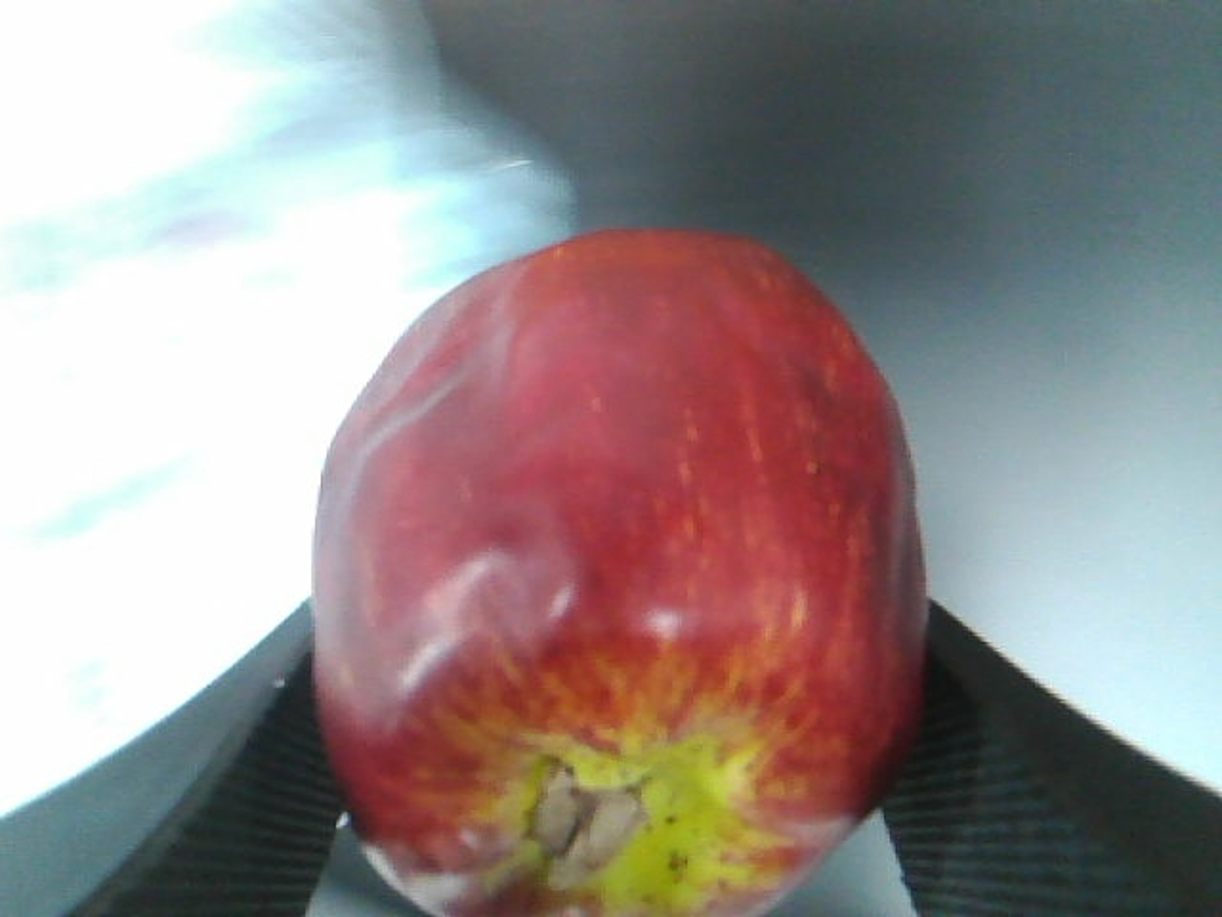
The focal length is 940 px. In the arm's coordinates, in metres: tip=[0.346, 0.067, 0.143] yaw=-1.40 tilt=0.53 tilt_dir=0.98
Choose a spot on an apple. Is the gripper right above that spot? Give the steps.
Apple: at (621, 572)
Spot straight below the gripper: (612, 660)
Error right in the picture: about 0.014 m
Error up in the picture: about 0.018 m
Picture right, in the arm's axes = (cos(yaw), sin(yaw)) = (cos(-1.40), sin(-1.40)) = (0.170, -0.985)
Picture up, in the arm's axes = (-sin(yaw), cos(yaw)) = (0.985, 0.170)
Move = error right * picture right + error up * picture up = 0.014 * (0.170, -0.985) + 0.018 * (0.985, 0.170) = (0.020, -0.011) m
Goal = tip + move = (0.346, 0.067) + (0.020, -0.011) = (0.366, 0.056) m
Length of the move = sqrt(0.020^2 + (-0.011)^2) = 0.023 m
Lined up (within 0.02 m)? 0.023 >= 0.02, so no
